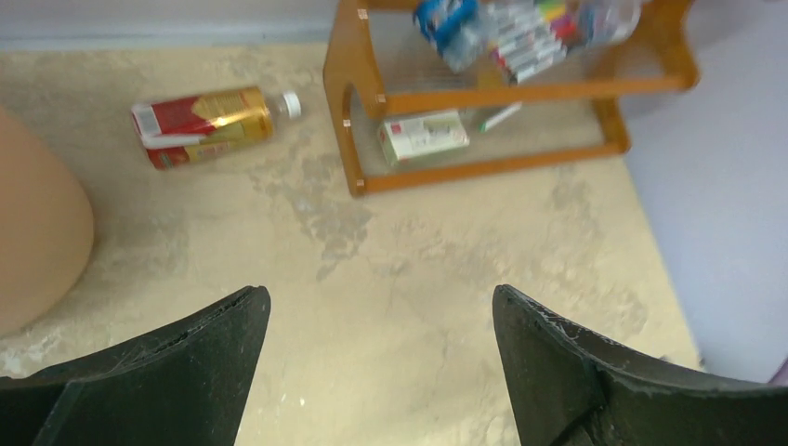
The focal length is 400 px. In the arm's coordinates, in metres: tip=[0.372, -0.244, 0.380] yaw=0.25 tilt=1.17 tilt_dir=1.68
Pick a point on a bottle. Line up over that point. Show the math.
Bottle: at (192, 127)
Spot straight below the gripper: (296, 335)
Gap right in the image ≈ -0.134 m
Gap up in the image ≈ 0.212 m
Image right, in the arm's axes = (cos(yaw), sin(yaw)) = (cos(0.25), sin(0.25)) = (0.969, 0.247)
Image up, in the arm's axes = (-sin(yaw), cos(yaw)) = (-0.247, 0.969)
Move = gap right × image right + gap up × image up = -0.134 × (0.969, 0.247) + 0.212 × (-0.247, 0.969) = (-0.182, 0.172) m
Goal = tip + move = (0.372, -0.244) + (-0.182, 0.172) = (0.190, -0.072) m
Length of the move = √((-0.182)² + 0.172²) = 0.250 m
Lined up already (within 0.02 m)? 0.250 ≥ 0.02, so no
